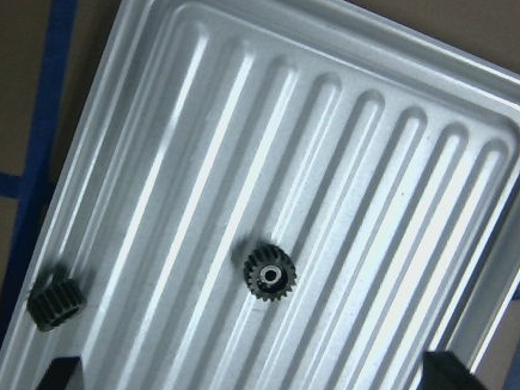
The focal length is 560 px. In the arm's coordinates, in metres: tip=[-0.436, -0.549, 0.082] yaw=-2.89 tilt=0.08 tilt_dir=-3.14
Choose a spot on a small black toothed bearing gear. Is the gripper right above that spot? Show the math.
Small black toothed bearing gear: pixel (270, 270)
Going straight down, the gripper lands at: (221, 274)
Gap right in the picture ≈ 0.020 m
Gap up in the picture ≈ 0.003 m
Picture right, in the arm's axes = (cos(yaw), sin(yaw)) = (cos(-2.89), sin(-2.89)) = (-0.969, -0.249)
Picture up, in the arm's axes = (-sin(yaw), cos(yaw)) = (0.249, -0.969)
Move = gap right × picture right + gap up × picture up = 0.020 × (-0.969, -0.249) + 0.003 × (0.249, -0.969) = (-0.019, -0.008) m
Goal = tip + move = (-0.436, -0.549) + (-0.019, -0.008) = (-0.455, -0.557) m
Length of the move = √((-0.019)² + (-0.008)²) = 0.021 m
Lined up (within 0.02 m)? 0.021 ≥ 0.02, so no
